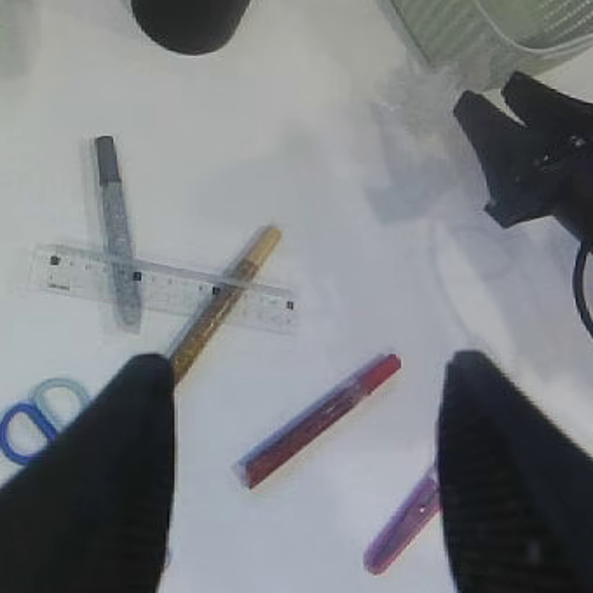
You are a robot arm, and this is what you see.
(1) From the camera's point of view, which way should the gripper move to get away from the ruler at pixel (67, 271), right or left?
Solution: Right.
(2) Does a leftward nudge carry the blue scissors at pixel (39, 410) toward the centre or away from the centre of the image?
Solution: Away from the centre.
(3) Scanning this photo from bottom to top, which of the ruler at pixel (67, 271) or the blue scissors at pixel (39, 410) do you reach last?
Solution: The ruler.
